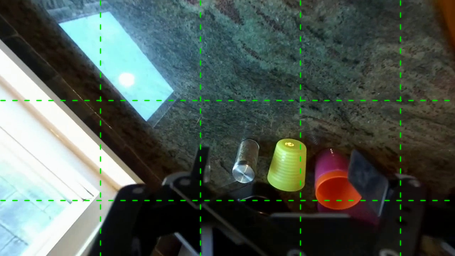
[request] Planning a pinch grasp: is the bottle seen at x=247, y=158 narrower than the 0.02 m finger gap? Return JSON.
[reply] {"result": false}
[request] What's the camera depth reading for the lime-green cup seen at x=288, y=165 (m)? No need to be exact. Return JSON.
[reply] {"result_m": 0.50}
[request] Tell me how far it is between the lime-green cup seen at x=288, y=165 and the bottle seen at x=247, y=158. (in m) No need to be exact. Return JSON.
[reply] {"result_m": 0.08}
